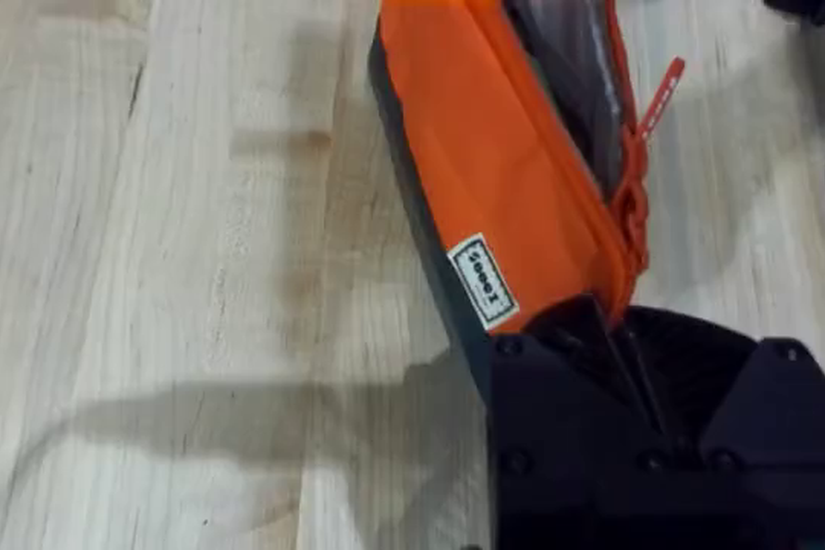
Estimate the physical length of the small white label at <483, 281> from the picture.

35 mm

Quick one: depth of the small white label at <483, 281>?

213 mm

